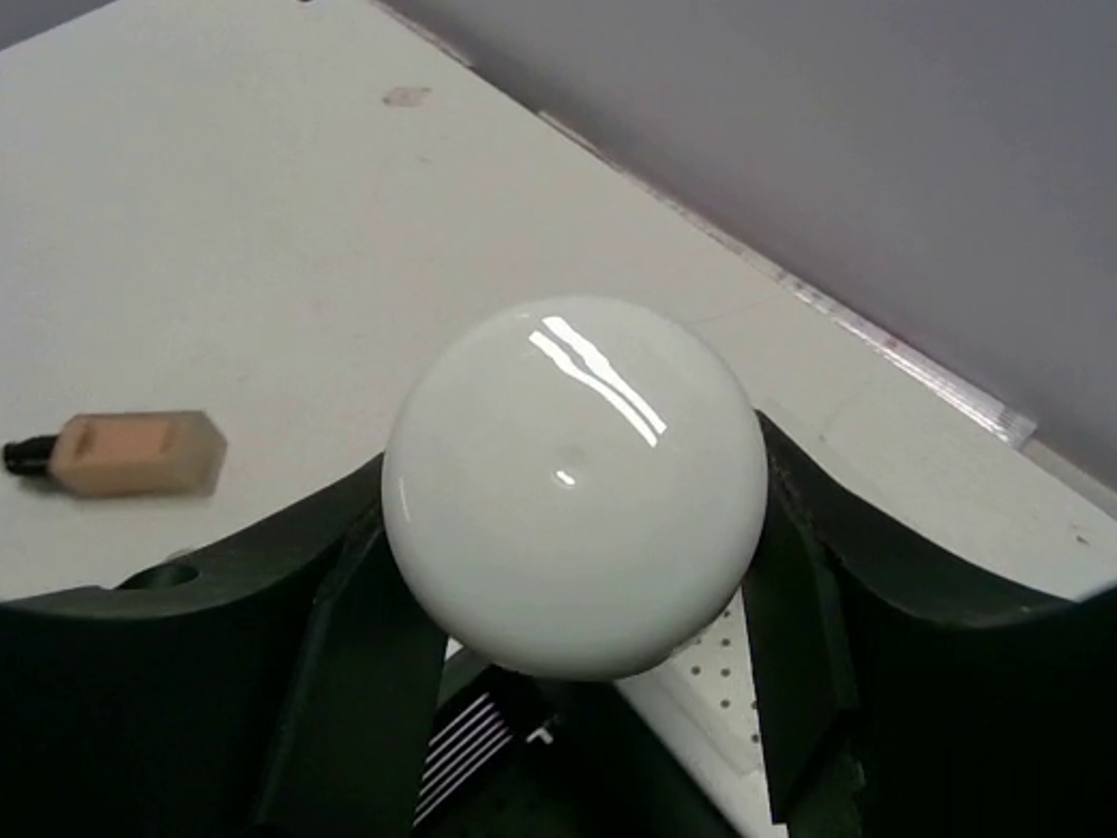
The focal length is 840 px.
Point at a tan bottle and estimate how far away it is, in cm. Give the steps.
Pixel: (108, 453)
Endpoints: (3, 458), (223, 451)
Apparent size = √((223 - 3)² + (458 - 451)²) = 220 px
Real size ≈ 10.2 cm
Distance = focal length · real size / apparent size = 840 · 10.2 / 220 = 38.9 cm
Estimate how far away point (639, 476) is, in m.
0.085
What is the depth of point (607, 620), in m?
0.080
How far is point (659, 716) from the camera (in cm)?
23.9
